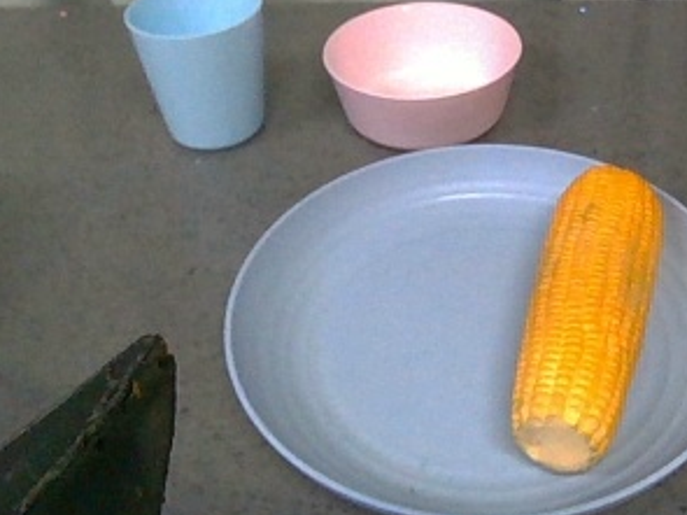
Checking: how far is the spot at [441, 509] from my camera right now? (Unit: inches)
Looks like 13.8 in.
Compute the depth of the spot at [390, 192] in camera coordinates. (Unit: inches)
Somewhere near 19.0 in.
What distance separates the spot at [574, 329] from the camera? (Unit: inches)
It's about 14.1 in away.
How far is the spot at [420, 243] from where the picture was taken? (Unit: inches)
About 18.5 in from the camera.
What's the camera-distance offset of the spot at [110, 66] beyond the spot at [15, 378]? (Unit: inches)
The gap is 8.6 in.
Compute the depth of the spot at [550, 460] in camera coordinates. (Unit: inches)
That's 13.8 in.
